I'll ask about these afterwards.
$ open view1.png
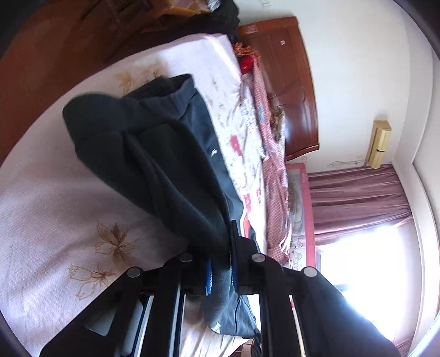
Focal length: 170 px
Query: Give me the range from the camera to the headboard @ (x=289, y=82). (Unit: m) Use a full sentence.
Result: From the viewpoint of this photo, the headboard @ (x=289, y=82) is 1.41 m away.
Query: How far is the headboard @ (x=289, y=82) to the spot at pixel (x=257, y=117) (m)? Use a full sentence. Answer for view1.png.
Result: The segment joining the headboard @ (x=289, y=82) and the spot at pixel (x=257, y=117) has a length of 0.84 m.
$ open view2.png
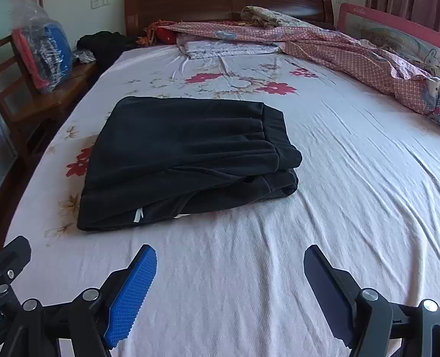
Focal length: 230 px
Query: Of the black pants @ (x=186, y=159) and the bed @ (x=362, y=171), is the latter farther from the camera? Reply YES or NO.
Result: YES
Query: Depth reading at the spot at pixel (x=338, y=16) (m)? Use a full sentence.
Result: By my estimate, the spot at pixel (x=338, y=16) is 1.54 m from the camera.
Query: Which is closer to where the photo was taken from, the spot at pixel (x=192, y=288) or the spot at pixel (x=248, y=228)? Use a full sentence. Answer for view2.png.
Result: Looking at the spot at pixel (x=192, y=288) and the spot at pixel (x=248, y=228), the camera sits closer to the spot at pixel (x=192, y=288).
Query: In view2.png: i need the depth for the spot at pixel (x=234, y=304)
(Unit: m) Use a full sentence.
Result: In camera coordinates, the spot at pixel (x=234, y=304) has a depth of 0.20 m.
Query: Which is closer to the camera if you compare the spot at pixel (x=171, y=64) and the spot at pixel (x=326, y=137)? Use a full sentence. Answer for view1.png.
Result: In the depth comparison of the spot at pixel (x=171, y=64) and the spot at pixel (x=326, y=137), the closer one is the spot at pixel (x=171, y=64).
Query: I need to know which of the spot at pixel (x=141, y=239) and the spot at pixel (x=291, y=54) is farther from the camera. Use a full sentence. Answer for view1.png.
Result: Of the spot at pixel (x=141, y=239) and the spot at pixel (x=291, y=54), the more remote from the camera is the spot at pixel (x=291, y=54).
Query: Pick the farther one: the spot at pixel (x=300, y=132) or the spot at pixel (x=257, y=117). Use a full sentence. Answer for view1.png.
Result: In terms of distance to the camera, between the spot at pixel (x=300, y=132) and the spot at pixel (x=257, y=117) the larger belongs to the spot at pixel (x=300, y=132).
